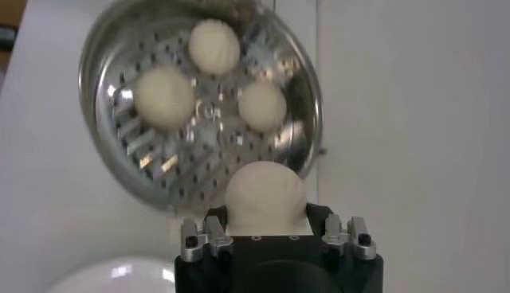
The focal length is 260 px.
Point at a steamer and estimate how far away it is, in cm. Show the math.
Pixel: (111, 168)
Edge pixels: (81, 108), (322, 108)
Size in pixels = 322 − 81 = 241 px
True size ≈ 28.6 cm
Distance = focal length × true size ÷ size in pixels = 260 × 28.6 ÷ 241 = 30.9 cm
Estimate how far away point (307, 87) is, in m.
0.381
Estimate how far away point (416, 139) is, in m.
0.439
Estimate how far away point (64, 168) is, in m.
0.415
